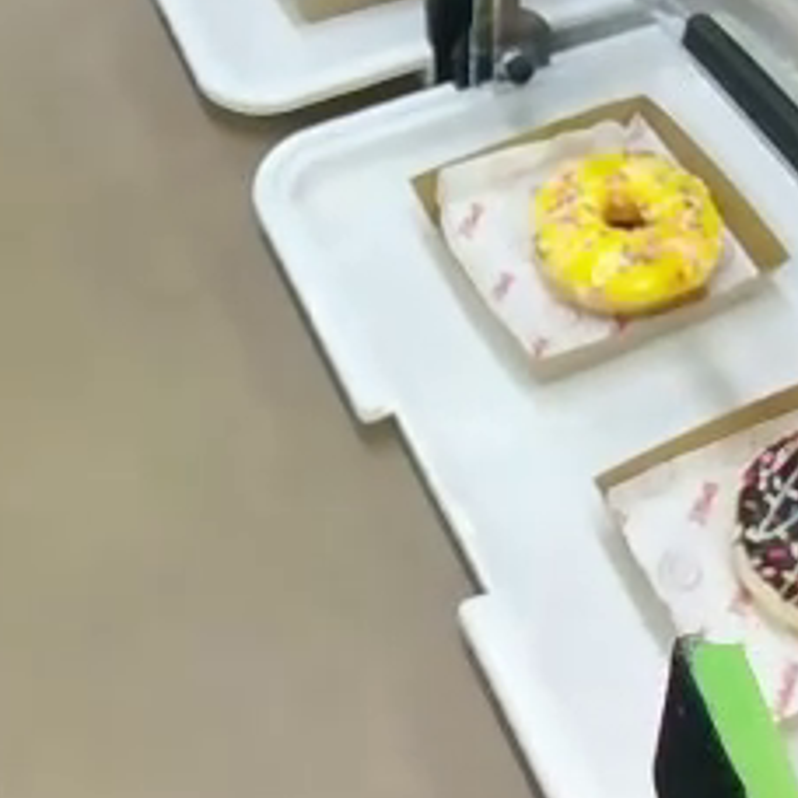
the yellow donut at pixel (624, 218) width (real) (centimetres) ... 9.0
depth at the yellow donut at pixel (624, 218) (centimetres) ... 61.3
